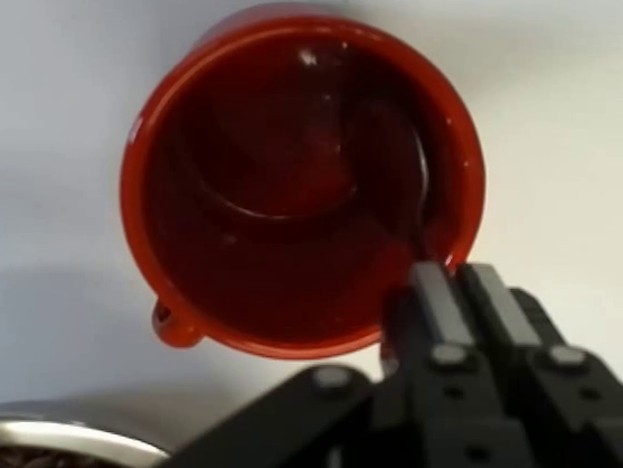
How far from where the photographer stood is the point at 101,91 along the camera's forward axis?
277mm

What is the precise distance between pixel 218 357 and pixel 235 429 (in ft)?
0.715

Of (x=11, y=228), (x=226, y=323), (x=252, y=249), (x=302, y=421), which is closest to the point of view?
(x=302, y=421)

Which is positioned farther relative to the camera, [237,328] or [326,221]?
[326,221]

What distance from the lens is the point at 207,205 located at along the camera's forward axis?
273mm

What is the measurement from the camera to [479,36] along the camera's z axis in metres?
0.283

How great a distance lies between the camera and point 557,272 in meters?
0.323

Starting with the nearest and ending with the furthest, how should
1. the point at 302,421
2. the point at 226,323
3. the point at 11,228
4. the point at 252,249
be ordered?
the point at 302,421, the point at 226,323, the point at 252,249, the point at 11,228

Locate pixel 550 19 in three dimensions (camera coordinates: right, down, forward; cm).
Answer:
(8.2, -7.4, 28.4)

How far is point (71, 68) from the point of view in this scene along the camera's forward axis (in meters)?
0.274

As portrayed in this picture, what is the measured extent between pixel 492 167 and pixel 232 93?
101 mm

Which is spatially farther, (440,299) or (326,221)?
(326,221)

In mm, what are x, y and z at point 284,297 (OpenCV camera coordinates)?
(-8, 19, 242)

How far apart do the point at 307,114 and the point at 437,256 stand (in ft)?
0.255

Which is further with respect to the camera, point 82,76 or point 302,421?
point 82,76

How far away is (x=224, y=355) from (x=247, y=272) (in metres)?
0.081

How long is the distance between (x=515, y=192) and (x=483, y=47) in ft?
0.185

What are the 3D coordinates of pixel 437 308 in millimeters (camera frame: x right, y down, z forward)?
(23, 13, 149)

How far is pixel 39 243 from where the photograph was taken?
296mm

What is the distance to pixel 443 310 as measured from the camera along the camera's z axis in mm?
148

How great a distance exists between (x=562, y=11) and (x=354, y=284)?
0.404 ft

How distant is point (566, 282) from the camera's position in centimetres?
32.5

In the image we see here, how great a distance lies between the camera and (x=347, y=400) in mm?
115
